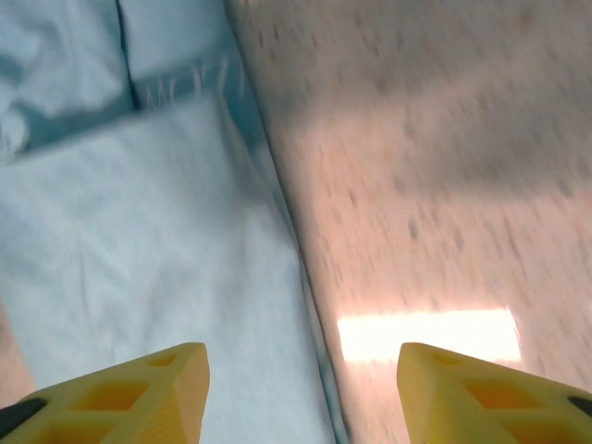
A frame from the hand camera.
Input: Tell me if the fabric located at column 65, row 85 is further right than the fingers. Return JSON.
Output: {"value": false}
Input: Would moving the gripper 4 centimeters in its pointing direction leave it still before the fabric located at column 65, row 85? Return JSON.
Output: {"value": true}
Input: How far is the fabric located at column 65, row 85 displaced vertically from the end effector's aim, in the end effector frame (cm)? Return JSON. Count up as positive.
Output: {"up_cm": 5.8}
